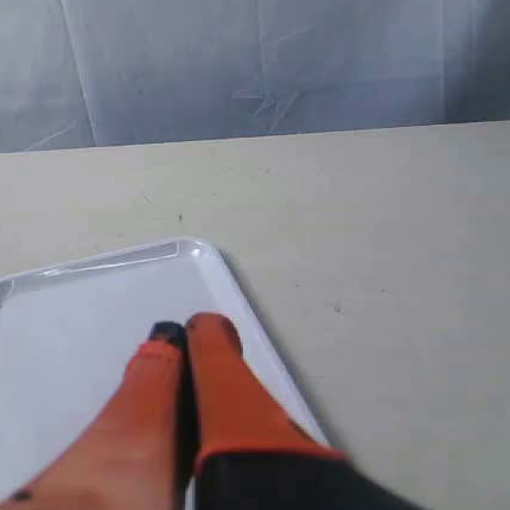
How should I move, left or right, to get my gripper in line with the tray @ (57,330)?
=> left
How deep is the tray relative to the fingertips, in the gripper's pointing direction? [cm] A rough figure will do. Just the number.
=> 27
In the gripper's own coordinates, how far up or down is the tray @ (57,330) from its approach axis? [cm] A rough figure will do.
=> 16 down
